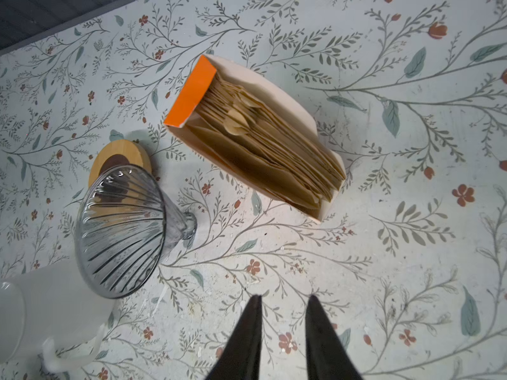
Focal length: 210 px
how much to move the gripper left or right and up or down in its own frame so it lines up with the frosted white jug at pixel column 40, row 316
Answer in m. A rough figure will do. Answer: Left by 0.26m and down by 0.13m
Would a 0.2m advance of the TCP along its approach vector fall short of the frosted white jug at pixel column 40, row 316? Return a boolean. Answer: False
